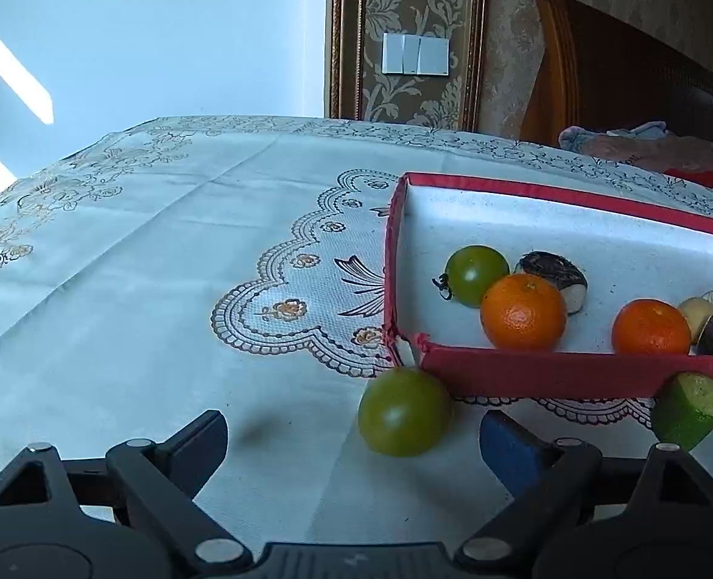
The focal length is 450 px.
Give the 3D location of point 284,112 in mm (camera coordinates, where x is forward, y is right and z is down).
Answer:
(869, -146, -360)

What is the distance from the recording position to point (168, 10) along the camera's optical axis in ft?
2.222

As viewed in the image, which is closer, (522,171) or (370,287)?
(370,287)

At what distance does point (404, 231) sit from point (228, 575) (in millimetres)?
280

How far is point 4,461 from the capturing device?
0.447ft

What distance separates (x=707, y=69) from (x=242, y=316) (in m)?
2.799

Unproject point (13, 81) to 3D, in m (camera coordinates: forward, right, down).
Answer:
(0.593, -0.628, -0.390)

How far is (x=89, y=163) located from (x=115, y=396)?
1.405 feet

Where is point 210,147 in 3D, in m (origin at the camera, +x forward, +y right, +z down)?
(0.505, -0.173, -0.170)

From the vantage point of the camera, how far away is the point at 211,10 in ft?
2.334

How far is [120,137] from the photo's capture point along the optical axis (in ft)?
1.894

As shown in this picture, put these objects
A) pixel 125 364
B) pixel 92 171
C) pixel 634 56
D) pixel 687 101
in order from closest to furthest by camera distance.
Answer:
pixel 125 364
pixel 92 171
pixel 634 56
pixel 687 101

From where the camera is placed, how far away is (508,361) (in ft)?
0.555

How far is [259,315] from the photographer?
0.235 meters

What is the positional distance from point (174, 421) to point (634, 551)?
167 millimetres

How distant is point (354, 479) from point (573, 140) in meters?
1.179

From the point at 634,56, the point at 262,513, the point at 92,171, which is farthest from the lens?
the point at 634,56

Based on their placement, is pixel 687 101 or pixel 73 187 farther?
pixel 687 101

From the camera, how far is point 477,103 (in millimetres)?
1046

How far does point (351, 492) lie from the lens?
0.148 m

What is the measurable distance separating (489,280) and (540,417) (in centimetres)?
7.9

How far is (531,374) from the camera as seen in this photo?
175 mm
